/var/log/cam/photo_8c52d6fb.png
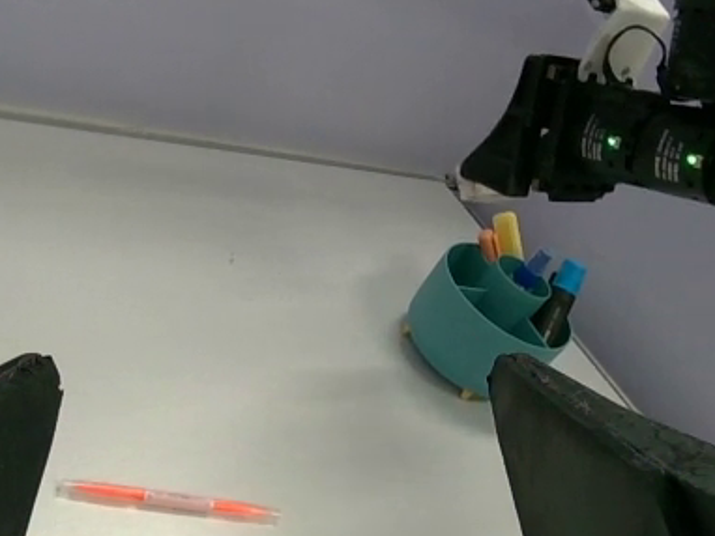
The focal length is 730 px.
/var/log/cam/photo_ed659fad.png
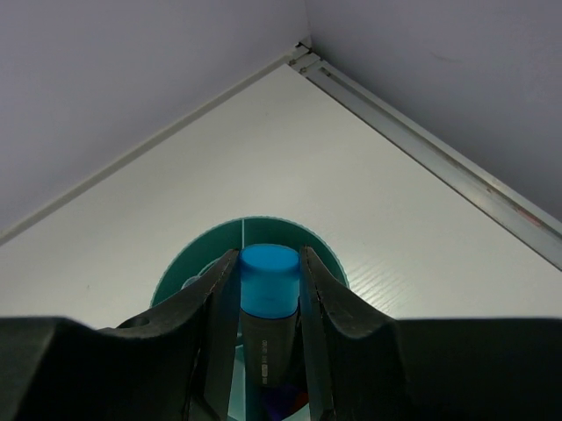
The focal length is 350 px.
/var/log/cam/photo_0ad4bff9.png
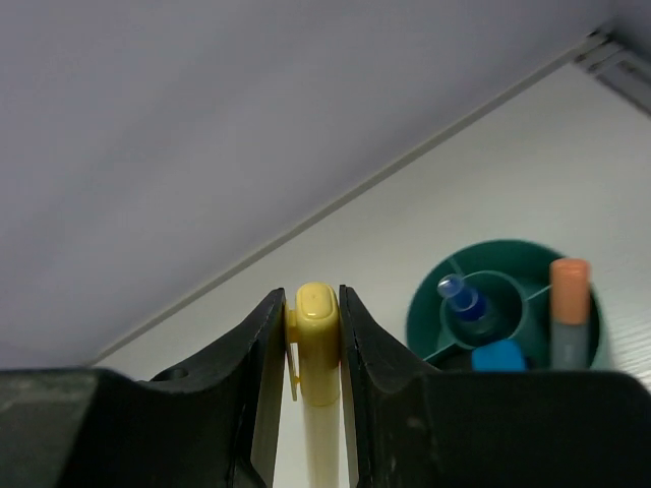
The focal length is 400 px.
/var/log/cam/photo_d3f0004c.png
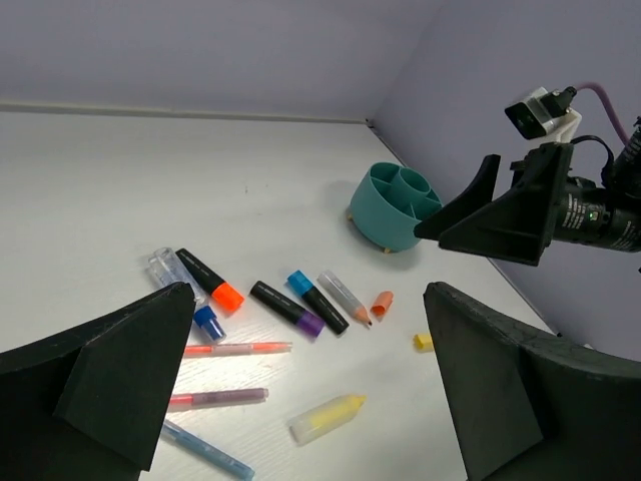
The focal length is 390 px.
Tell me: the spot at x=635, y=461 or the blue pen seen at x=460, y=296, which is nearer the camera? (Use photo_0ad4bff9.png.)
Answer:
the spot at x=635, y=461
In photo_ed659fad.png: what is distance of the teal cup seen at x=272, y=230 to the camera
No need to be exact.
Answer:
approximately 270 mm
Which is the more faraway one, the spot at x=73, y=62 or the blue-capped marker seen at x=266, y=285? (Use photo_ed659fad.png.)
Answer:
the spot at x=73, y=62
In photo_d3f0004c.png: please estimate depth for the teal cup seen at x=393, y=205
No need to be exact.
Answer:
approximately 667 mm
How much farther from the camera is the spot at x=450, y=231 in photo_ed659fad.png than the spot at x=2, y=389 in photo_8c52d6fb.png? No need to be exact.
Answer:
211 mm
